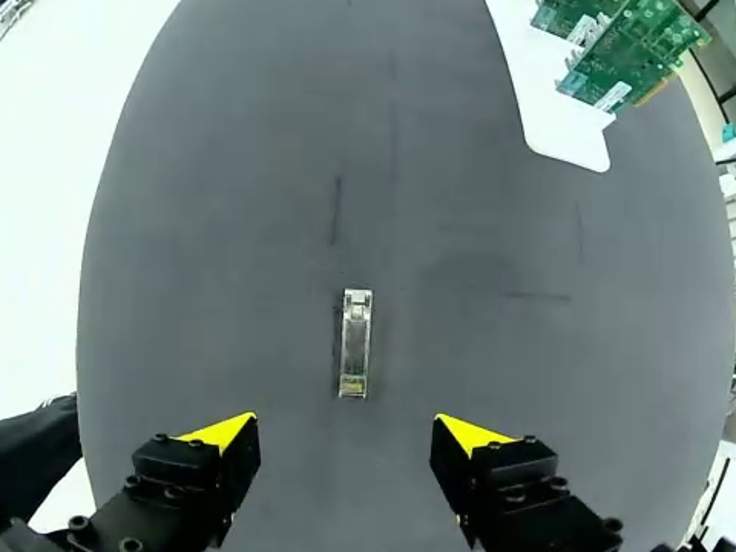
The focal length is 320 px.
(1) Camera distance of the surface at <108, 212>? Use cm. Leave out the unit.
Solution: 17.4
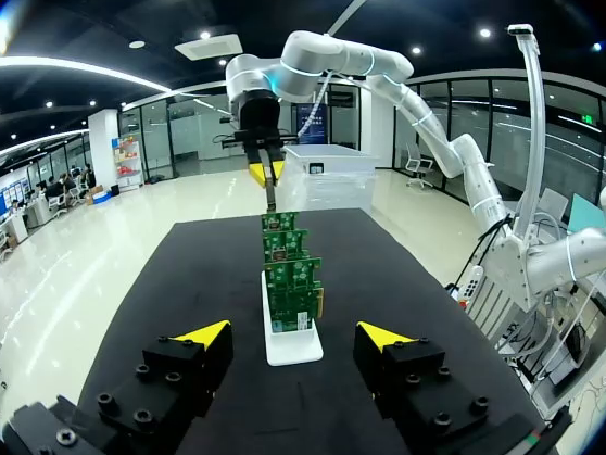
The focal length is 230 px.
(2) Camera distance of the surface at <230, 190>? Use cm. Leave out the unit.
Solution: 398.4
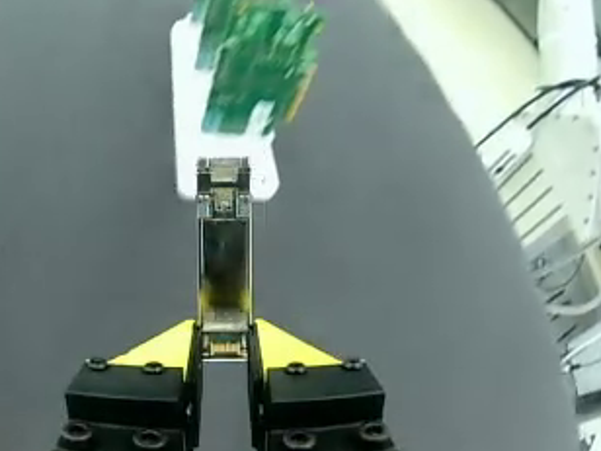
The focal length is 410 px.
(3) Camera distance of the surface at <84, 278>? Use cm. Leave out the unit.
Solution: 24.7
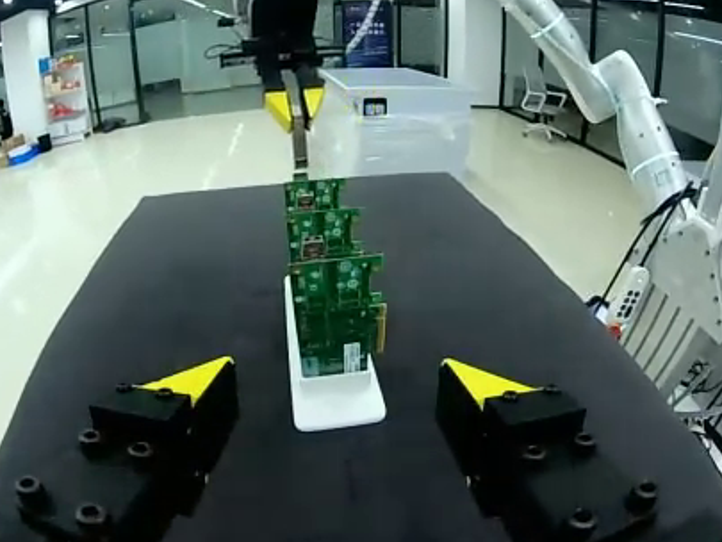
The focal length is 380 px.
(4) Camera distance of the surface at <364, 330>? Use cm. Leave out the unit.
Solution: 29.3
